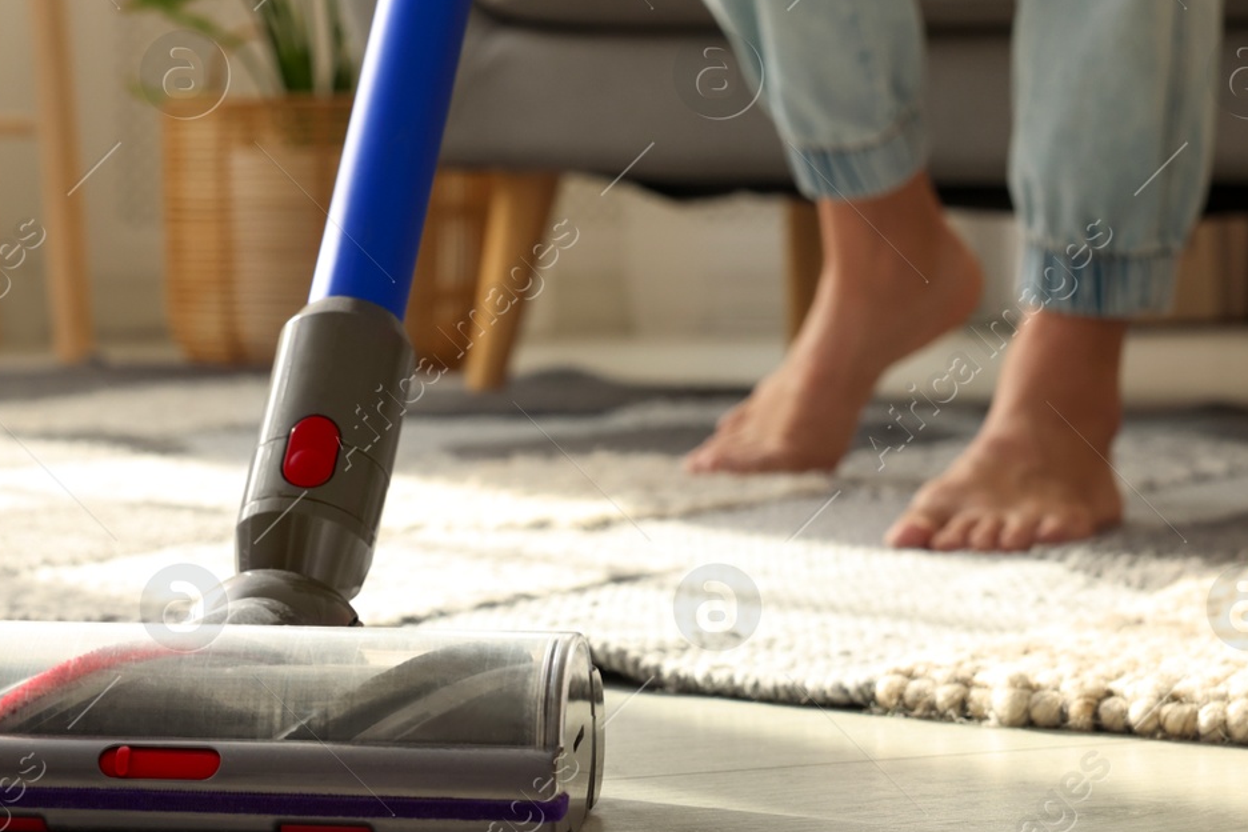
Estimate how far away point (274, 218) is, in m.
4.651
